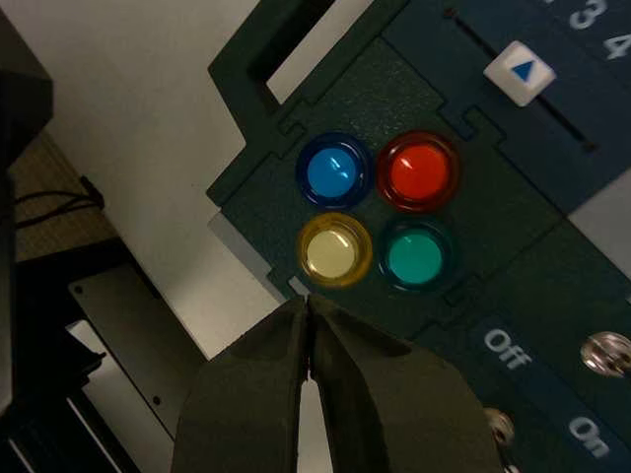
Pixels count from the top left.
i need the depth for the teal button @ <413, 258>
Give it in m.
0.166m
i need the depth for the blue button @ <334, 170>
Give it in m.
0.167m
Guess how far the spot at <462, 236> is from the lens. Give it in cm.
16.9cm
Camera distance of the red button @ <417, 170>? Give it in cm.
16.1cm
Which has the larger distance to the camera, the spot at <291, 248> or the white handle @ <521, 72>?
the spot at <291, 248>
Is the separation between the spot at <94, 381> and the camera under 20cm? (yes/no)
no
